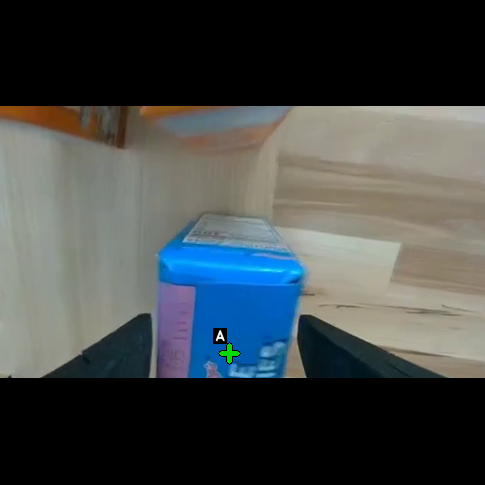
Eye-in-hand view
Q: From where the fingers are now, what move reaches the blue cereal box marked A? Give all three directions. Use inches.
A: 0.1 inches to the left, 0.0 inches down, 0.5 inches back.
